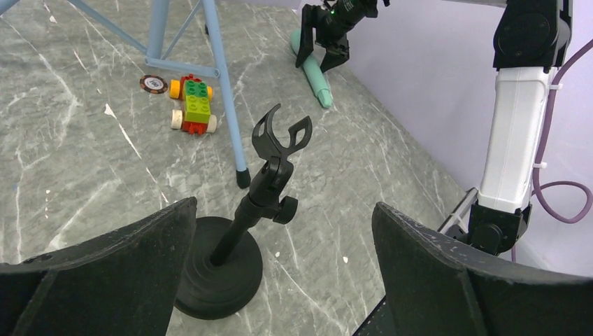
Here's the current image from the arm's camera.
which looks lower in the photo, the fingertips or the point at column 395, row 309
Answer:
In the photo, the point at column 395, row 309 appears lower than the fingertips.
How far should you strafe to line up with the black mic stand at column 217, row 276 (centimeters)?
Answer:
Just about 7.8 centimeters left.
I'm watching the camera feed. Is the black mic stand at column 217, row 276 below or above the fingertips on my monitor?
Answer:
In the photo, the black mic stand at column 217, row 276 is below the fingertips.
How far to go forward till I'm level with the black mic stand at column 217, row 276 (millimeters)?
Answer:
That'd be 33 millimeters.
